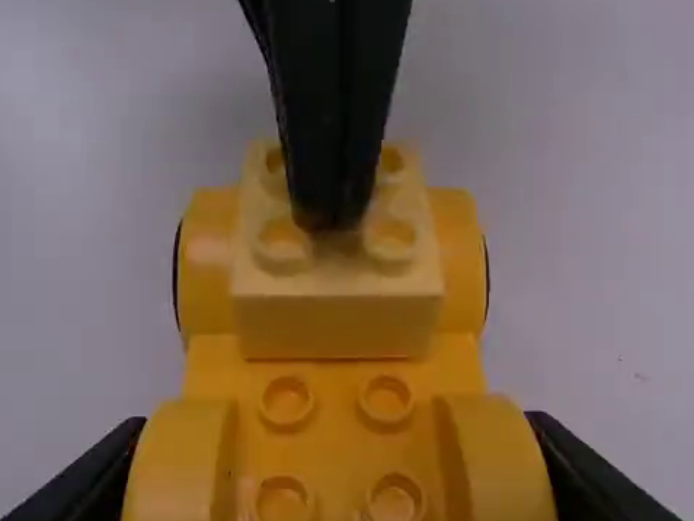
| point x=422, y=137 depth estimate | 17cm. |
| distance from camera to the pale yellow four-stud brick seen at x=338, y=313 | 9cm. |
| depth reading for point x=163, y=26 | 22cm. |
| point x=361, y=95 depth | 7cm. |
